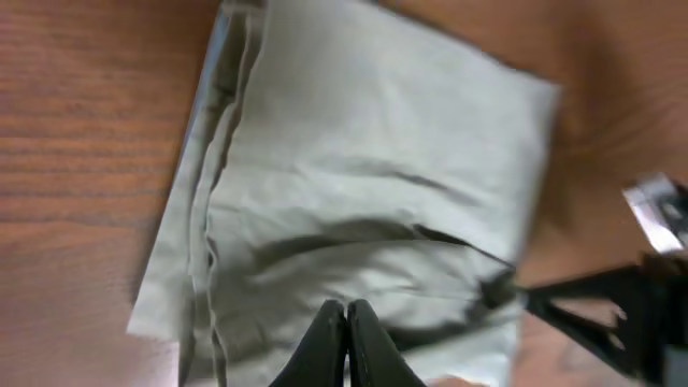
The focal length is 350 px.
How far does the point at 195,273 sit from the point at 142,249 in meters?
0.034

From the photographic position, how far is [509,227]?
12.15 inches

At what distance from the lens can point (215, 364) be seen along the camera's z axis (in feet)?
0.740

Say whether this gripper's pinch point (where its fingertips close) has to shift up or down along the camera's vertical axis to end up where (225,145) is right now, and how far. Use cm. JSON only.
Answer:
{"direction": "up", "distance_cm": 6.5}

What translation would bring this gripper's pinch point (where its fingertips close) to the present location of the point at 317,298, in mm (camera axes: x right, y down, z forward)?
(-19, 38, 146)

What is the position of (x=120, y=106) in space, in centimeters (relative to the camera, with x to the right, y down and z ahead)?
(-13.3, -5.1, 20.4)

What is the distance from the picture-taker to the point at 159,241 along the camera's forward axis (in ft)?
0.705

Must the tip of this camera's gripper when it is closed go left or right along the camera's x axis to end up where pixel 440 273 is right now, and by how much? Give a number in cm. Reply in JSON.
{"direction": "right", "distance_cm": 7.4}

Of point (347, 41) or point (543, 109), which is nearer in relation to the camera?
point (347, 41)

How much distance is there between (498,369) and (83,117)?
35.5cm

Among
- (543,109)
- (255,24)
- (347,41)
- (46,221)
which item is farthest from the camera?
(543,109)

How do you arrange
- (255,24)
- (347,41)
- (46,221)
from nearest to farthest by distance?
1. (46,221)
2. (255,24)
3. (347,41)

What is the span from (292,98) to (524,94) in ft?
0.681

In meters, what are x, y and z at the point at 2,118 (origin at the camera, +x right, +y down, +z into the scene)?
(-0.184, -0.040, 0.185)

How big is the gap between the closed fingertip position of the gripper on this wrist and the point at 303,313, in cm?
15.4

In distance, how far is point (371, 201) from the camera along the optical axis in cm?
25.5

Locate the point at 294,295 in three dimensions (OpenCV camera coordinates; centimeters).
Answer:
(-3.6, 6.9, 23.7)

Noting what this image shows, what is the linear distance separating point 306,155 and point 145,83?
10.6cm

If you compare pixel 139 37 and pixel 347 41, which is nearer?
pixel 139 37

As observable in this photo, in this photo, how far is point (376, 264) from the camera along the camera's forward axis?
25.4 cm

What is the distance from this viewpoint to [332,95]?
0.812ft

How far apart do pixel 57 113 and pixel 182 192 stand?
78 mm

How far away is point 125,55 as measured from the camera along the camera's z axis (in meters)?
0.203

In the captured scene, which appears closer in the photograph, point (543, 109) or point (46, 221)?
point (46, 221)

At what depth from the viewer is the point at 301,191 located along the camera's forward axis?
0.235m

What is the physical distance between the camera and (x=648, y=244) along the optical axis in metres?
0.385

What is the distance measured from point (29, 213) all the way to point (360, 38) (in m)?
0.232
